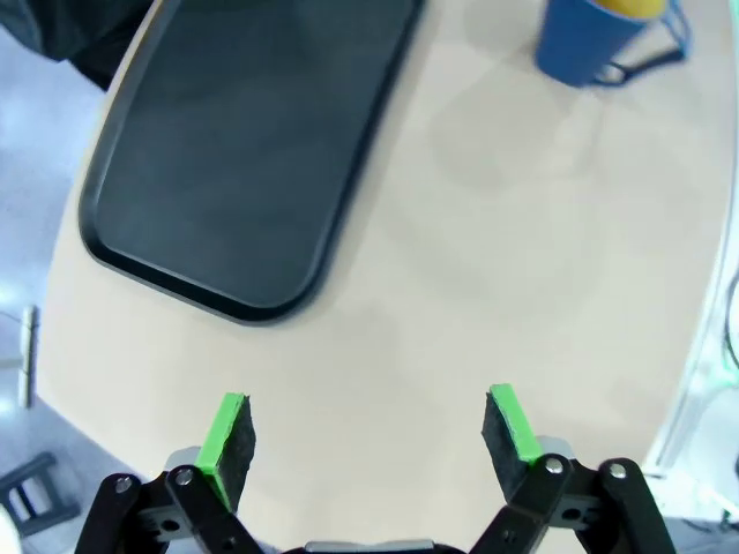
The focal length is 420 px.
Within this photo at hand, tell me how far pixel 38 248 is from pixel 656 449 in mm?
1989

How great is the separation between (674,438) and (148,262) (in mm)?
507

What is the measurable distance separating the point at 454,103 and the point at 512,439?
0.857ft

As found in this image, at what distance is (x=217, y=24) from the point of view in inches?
12.62

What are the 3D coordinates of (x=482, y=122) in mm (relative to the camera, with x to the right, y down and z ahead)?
(85, -121, 290)

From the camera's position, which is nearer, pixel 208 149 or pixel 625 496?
pixel 625 496

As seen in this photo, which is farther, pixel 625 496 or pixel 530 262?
pixel 530 262

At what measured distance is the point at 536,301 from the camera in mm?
285

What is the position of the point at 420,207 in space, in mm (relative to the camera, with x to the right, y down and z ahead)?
(38, -55, 297)

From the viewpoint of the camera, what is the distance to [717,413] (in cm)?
29.6

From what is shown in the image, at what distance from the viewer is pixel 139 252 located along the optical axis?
1.080 ft

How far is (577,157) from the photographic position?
279mm

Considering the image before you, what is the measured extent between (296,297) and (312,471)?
5.50 inches

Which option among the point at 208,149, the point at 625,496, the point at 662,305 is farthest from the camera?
the point at 208,149

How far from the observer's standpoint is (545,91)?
282 mm

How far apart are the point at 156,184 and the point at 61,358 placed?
21.5cm

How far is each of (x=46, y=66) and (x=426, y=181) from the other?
2.122m

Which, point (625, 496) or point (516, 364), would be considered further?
point (516, 364)

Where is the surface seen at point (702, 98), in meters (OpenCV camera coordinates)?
(0.299, -0.166, 0.259)

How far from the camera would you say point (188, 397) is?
0.325 metres

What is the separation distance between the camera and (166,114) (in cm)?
32.7

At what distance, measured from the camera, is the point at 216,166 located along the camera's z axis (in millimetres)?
318

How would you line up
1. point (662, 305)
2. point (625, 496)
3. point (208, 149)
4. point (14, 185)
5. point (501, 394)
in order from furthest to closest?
point (14, 185)
point (208, 149)
point (662, 305)
point (501, 394)
point (625, 496)
